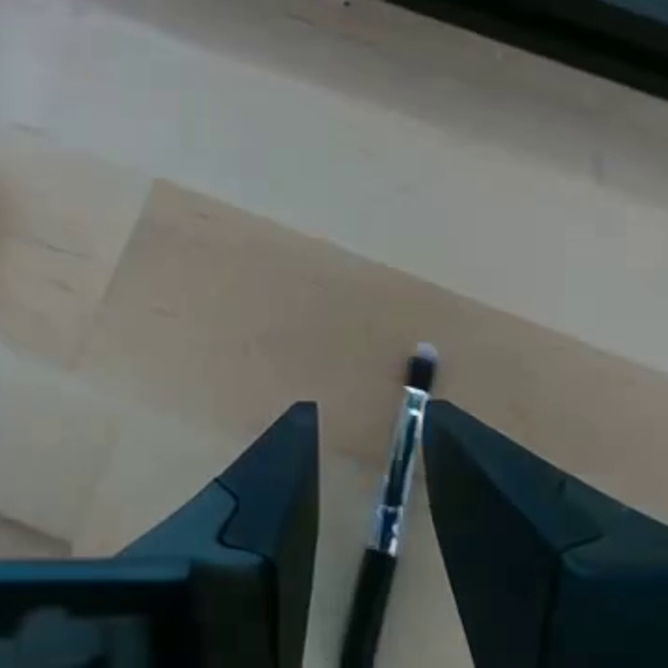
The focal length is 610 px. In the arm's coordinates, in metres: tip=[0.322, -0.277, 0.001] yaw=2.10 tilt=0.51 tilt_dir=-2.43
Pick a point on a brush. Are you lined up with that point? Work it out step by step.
Brush: pixel (375, 576)
Where the gripper would land: (382, 431)
Offset right in the picture: about -0.002 m
Offset up in the picture: about -0.029 m
Picture right, in the arm's axes = (cos(yaw), sin(yaw)) = (cos(2.10), sin(2.10)) = (-0.505, 0.863)
Picture up, in the arm's axes = (-sin(yaw), cos(yaw)) = (-0.863, -0.505)
Move = offset right * picture right + offset up * picture up = -0.002 * (-0.505, 0.863) + (-0.029) * (-0.863, -0.505) = (0.026, 0.013) m
Goal = tip + move = (0.322, -0.277) + (0.026, 0.013) = (0.348, -0.264) m
Length of the move = sqrt(0.026^2 + 0.013^2) = 0.029 m
Lined up (within 0.02 m)? 0.029 >= 0.02, so no
